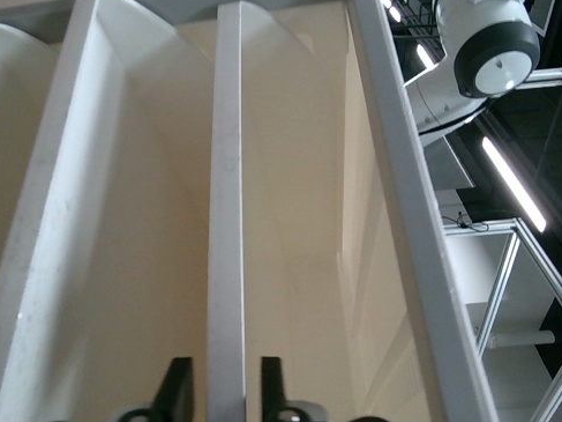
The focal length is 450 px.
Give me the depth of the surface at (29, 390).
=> 5.3 in
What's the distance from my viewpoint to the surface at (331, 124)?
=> 11.6 in
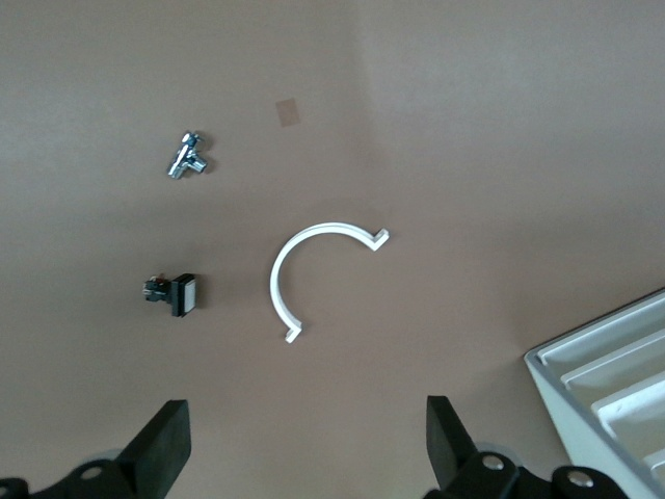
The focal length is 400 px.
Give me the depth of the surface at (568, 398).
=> 19.2 in
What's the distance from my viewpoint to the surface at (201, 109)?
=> 18.9 in
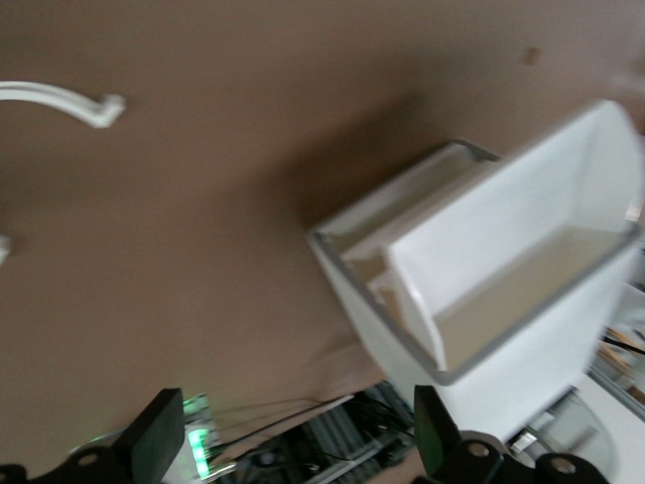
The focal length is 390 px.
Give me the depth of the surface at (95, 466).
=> 3.9 in
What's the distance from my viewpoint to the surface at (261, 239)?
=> 20.7 in
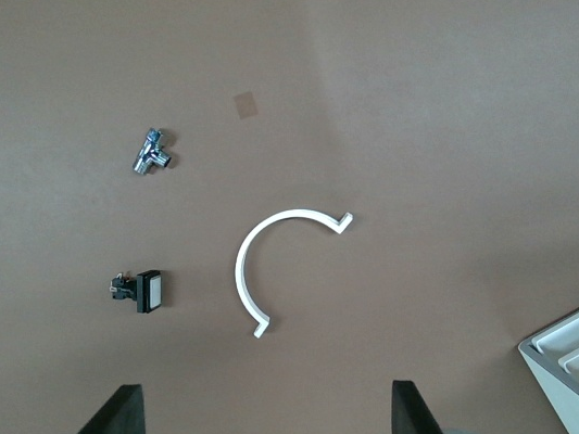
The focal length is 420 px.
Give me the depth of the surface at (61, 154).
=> 21.6 in
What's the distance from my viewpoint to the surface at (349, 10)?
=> 20.5 in
